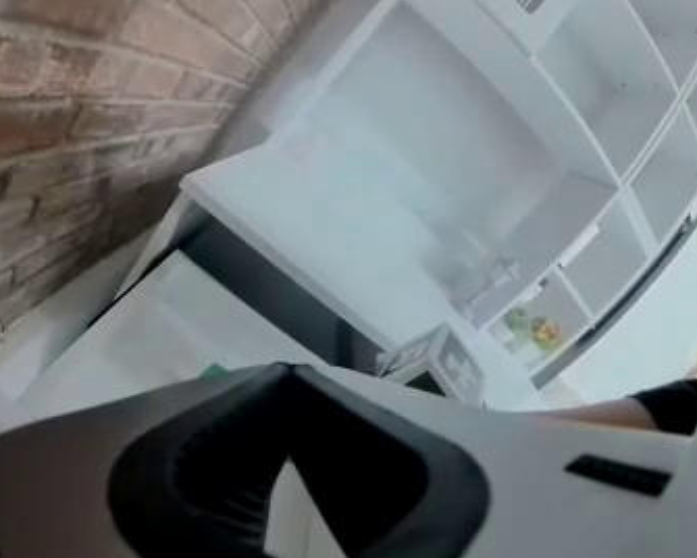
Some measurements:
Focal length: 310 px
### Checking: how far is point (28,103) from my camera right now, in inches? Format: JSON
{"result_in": 5.3}

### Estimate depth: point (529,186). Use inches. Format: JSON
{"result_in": 36.3}

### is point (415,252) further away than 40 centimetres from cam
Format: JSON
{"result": true}

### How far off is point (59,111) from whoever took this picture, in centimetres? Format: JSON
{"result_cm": 17.4}

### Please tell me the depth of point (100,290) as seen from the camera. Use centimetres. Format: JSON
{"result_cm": 52.3}

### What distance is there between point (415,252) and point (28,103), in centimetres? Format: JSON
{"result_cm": 92.9}

